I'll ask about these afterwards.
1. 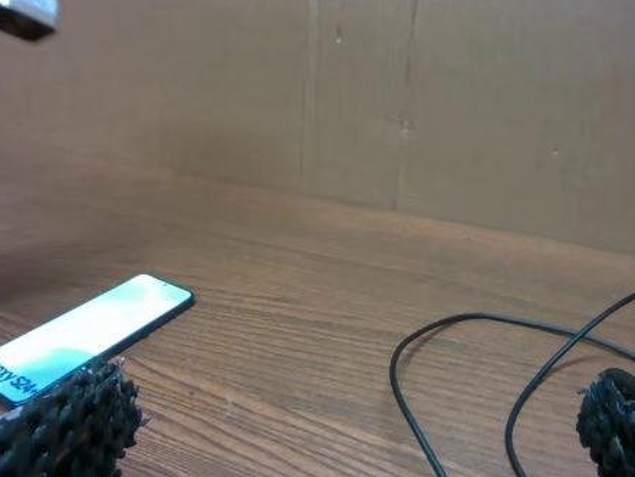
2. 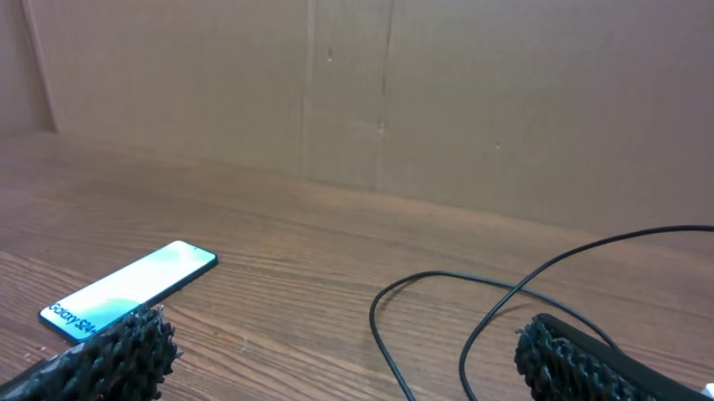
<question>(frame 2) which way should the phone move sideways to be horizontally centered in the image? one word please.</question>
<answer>right</answer>
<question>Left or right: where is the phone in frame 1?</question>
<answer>left</answer>
